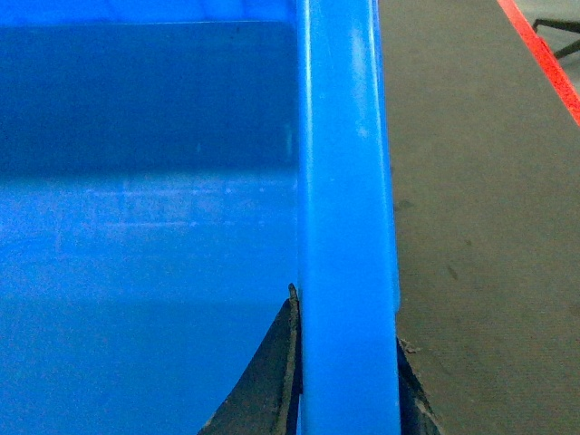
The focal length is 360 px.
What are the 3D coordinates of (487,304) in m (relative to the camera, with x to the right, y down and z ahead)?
(0.182, 0.077, 0.345)

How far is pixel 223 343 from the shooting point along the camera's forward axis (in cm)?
20.5

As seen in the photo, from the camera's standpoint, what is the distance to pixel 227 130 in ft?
0.792

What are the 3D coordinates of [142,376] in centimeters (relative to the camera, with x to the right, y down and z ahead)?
(-8.6, 8.5, 20.3)

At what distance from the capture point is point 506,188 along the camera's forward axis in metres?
0.435

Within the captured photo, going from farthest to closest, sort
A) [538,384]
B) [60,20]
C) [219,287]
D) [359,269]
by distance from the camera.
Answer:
1. [538,384]
2. [60,20]
3. [219,287]
4. [359,269]

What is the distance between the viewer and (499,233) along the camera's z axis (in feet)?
1.294

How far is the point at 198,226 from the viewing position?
22.5 centimetres

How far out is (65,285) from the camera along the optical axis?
22.0cm

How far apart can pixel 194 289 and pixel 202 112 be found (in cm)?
11.8

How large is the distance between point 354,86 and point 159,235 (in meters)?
0.183

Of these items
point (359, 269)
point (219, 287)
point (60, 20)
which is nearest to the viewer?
point (359, 269)

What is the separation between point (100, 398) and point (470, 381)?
28.1 cm

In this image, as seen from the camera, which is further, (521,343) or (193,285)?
(521,343)

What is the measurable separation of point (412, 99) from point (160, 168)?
42.6cm

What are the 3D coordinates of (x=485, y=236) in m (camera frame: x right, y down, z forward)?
(0.205, 0.012, 0.393)

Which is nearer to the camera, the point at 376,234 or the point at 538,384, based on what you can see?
the point at 376,234

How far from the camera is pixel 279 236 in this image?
0.730 feet

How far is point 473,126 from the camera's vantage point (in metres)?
0.505

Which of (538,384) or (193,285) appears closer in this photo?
(193,285)

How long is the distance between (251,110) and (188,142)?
47 millimetres

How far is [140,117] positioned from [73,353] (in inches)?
6.07

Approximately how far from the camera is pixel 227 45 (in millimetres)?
249
